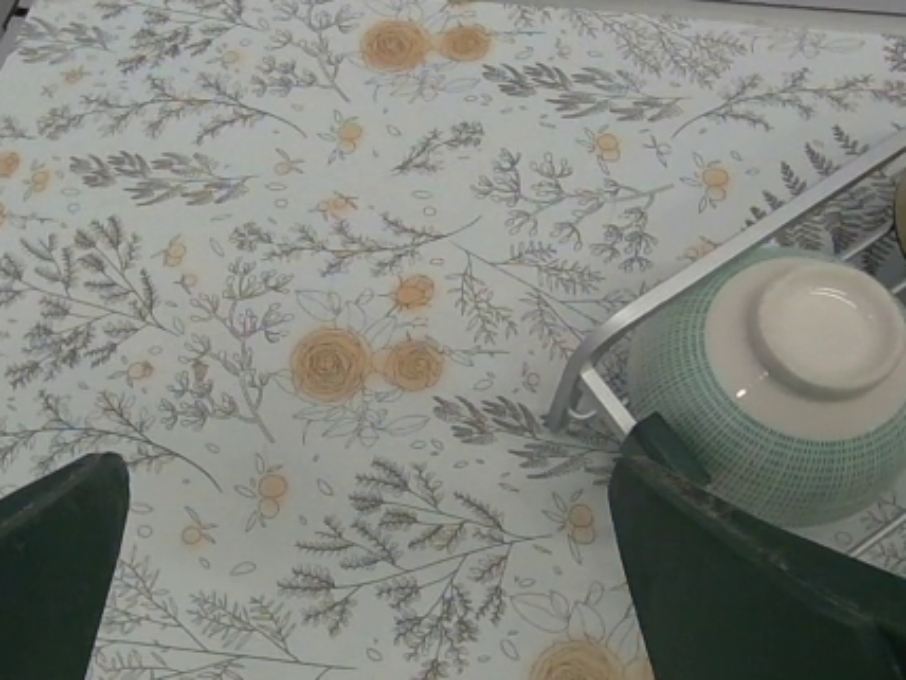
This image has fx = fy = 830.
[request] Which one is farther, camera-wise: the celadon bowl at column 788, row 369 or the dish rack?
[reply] The dish rack.
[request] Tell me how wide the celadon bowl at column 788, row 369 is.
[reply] 97 millimetres.
